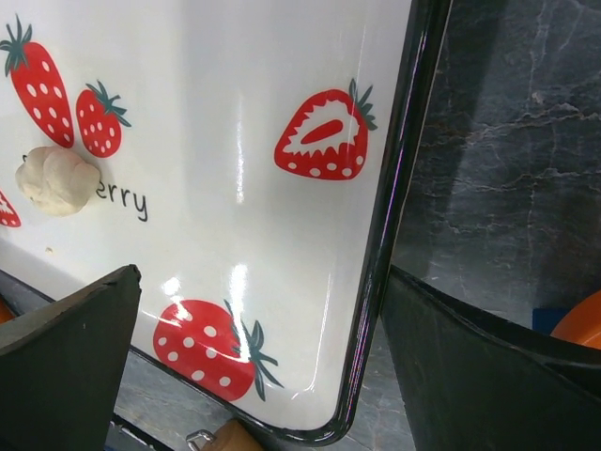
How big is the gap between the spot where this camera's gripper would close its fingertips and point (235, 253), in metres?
0.046

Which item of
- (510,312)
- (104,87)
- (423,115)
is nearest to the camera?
(423,115)

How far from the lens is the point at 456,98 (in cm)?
13.2

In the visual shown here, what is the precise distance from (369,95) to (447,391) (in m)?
0.088

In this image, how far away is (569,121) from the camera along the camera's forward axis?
0.405 feet

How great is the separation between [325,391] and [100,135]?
6.65 inches

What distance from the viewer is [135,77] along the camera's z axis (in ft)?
0.566

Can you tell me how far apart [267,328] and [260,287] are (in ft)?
0.075

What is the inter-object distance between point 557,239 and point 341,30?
0.318 ft

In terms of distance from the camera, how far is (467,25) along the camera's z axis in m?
0.122

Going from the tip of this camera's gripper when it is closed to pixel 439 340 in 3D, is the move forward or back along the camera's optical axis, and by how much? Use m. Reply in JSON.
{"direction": "back", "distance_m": 0.048}

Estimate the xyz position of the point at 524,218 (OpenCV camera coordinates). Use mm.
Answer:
(73, -2, 141)

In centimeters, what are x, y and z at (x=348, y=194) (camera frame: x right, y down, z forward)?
(1.7, -1.1, 15.0)

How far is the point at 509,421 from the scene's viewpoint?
0.243 feet

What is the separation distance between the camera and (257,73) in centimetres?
14.7

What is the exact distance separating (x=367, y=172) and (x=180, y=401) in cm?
25.1

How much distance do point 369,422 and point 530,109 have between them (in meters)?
0.172

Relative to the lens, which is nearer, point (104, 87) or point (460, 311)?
point (460, 311)

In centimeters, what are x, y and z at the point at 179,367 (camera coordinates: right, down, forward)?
(-7.4, 8.7, 24.2)

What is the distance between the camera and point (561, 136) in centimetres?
12.6

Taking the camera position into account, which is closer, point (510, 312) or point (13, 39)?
point (510, 312)

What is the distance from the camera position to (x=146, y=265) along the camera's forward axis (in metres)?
0.225

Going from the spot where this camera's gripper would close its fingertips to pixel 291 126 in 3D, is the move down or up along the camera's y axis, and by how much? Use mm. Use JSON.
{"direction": "up", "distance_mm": 54}

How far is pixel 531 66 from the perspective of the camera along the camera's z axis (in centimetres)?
12.1

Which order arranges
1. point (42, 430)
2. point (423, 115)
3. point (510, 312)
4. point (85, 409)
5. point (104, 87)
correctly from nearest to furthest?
point (42, 430) < point (85, 409) < point (423, 115) < point (510, 312) < point (104, 87)

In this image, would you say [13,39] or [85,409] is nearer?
[85,409]

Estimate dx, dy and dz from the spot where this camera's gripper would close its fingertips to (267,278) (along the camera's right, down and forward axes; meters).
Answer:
(0.000, 0.007, 0.039)
